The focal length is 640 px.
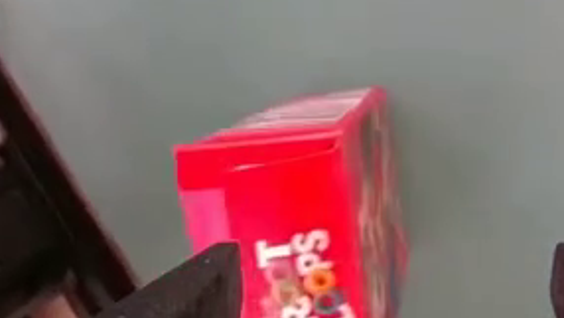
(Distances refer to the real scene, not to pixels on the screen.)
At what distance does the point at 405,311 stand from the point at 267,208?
0.150 meters

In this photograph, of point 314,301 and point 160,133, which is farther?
point 160,133

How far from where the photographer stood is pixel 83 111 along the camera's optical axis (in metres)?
0.286

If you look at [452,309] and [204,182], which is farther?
[452,309]

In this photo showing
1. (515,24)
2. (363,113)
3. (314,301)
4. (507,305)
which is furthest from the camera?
(507,305)

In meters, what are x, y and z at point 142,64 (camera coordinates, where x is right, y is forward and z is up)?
(-0.058, 0.279, 0.040)

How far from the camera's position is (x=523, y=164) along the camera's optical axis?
0.857ft

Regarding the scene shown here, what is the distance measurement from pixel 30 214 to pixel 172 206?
0.186ft

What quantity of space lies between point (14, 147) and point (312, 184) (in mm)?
182

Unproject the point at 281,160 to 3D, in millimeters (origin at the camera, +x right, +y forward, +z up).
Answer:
(0, 152, 0)

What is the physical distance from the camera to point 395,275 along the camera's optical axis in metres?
0.221

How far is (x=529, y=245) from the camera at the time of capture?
0.267 meters

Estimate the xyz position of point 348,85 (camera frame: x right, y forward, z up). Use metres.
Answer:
(0.028, 0.267, 0.031)

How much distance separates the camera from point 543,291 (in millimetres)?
269

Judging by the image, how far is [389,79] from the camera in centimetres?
26.4

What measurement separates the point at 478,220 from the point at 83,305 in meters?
0.176

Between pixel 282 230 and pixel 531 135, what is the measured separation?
150 millimetres

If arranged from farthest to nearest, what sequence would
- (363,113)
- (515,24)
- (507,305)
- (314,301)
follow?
(507,305), (515,24), (363,113), (314,301)

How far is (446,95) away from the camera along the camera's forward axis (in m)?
0.261

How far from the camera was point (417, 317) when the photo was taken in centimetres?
28.0

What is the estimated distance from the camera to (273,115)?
0.226 m

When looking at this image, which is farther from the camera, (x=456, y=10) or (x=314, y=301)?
(x=456, y=10)

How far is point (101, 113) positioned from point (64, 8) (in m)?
0.047
